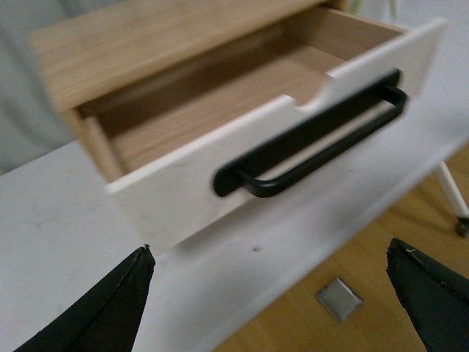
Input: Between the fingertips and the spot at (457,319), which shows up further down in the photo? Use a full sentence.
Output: In the photo, the spot at (457,319) appears further down.
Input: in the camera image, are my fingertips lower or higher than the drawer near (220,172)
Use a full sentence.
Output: In the camera image, the fingertips appear lower than the drawer near (220,172).
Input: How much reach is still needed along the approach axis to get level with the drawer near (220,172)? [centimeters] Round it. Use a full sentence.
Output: The along-axis distance from the fingertips to the drawer near (220,172) works out to 11 cm.
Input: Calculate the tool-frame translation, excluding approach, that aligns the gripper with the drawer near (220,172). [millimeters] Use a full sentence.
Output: It's 19 mm left and 30 mm down in the gripper's frame.
